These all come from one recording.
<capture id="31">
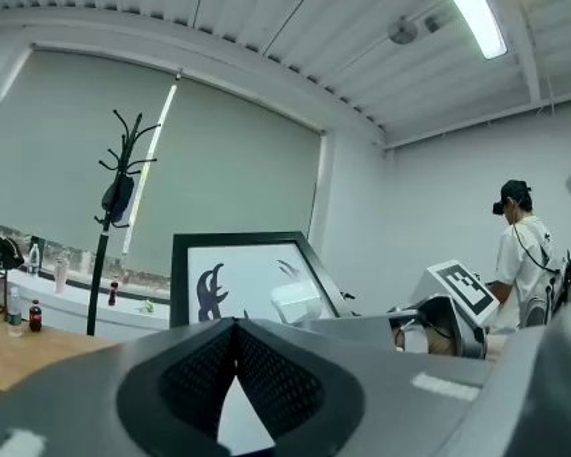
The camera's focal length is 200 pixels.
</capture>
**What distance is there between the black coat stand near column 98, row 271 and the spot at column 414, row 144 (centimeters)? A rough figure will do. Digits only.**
378

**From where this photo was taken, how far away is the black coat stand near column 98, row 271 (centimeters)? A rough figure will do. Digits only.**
85

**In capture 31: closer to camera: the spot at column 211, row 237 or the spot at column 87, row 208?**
spot at column 211, row 237

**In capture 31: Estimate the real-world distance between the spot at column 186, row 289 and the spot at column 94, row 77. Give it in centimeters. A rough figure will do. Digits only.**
241

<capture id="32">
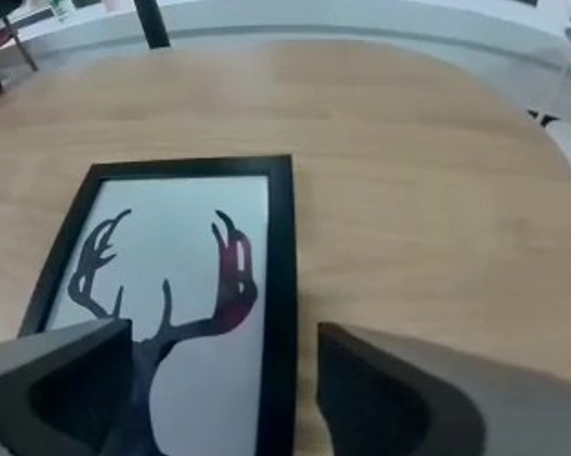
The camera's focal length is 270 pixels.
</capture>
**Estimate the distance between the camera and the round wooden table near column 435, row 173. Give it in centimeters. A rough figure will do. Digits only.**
18

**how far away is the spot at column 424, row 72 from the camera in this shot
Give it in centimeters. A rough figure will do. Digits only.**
25

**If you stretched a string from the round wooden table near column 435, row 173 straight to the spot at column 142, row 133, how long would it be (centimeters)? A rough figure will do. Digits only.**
23

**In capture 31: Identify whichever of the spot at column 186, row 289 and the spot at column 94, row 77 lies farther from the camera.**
spot at column 94, row 77

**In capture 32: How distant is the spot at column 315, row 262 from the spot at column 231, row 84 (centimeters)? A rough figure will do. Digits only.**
19

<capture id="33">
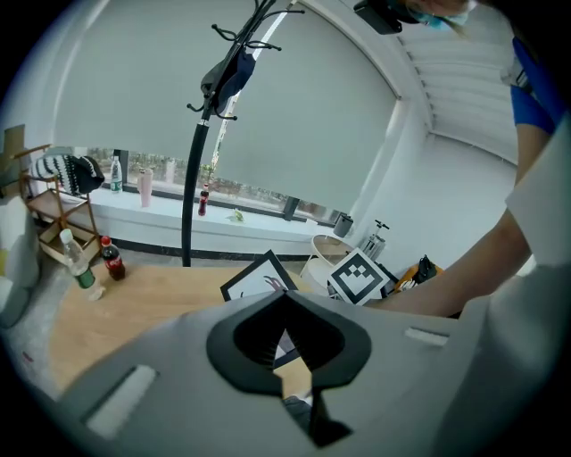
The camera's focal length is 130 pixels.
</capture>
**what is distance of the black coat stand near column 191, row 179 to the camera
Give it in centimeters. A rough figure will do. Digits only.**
50

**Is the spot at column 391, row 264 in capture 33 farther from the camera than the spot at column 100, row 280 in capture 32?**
yes

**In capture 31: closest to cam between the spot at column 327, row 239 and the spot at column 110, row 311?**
spot at column 110, row 311

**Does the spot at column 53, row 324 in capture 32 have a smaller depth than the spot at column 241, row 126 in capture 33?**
yes

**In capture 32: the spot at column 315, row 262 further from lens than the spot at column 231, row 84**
no

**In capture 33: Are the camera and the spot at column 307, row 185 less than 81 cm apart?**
no

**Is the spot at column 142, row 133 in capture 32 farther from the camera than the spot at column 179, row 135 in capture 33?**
no

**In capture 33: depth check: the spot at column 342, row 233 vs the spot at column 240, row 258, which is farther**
spot at column 342, row 233

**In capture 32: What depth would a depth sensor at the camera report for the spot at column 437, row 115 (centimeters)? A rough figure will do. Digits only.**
21

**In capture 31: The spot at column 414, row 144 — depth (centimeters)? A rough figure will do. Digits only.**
267

